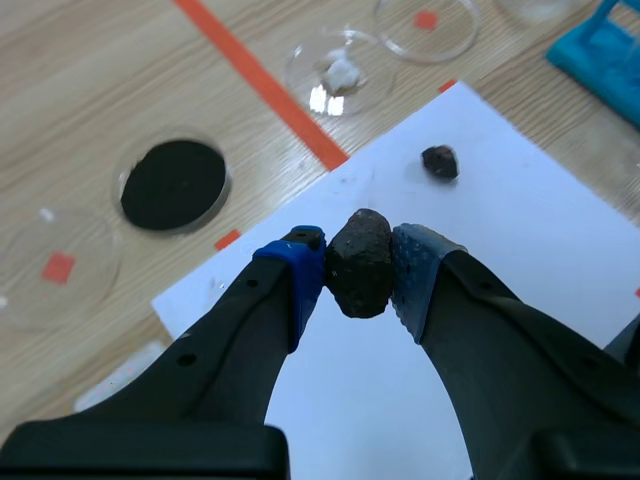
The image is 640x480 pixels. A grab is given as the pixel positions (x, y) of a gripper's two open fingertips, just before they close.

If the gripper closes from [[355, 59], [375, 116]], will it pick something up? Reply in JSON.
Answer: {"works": false, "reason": "slips"}

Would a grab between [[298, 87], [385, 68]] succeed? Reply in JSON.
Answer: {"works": true}

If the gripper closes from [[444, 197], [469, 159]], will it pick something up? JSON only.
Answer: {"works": false, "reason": "slips"}

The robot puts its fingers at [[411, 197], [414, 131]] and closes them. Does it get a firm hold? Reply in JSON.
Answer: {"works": false, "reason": "slips"}

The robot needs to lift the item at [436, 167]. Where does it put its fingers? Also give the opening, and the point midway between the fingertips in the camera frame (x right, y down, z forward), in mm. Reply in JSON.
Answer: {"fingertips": [[417, 186], [457, 145]], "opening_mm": 49, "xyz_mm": [86, -61, 294]}

